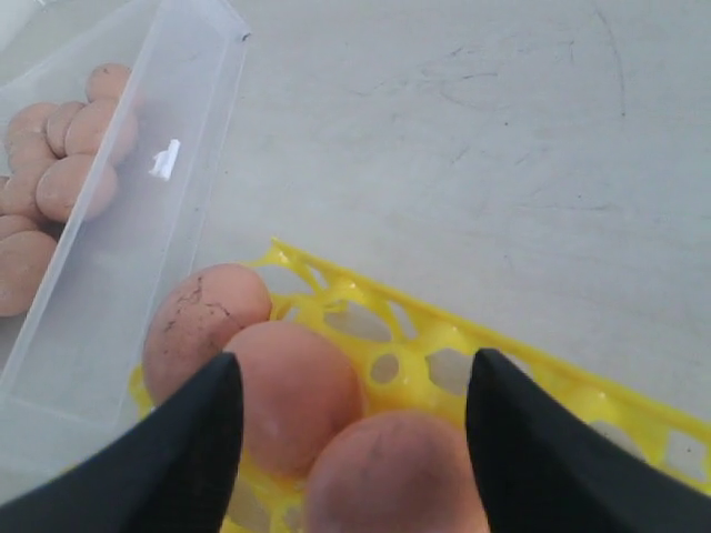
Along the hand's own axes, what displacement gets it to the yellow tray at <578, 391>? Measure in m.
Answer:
Right 0.071 meters / down 0.031 meters / forward 0.042 meters
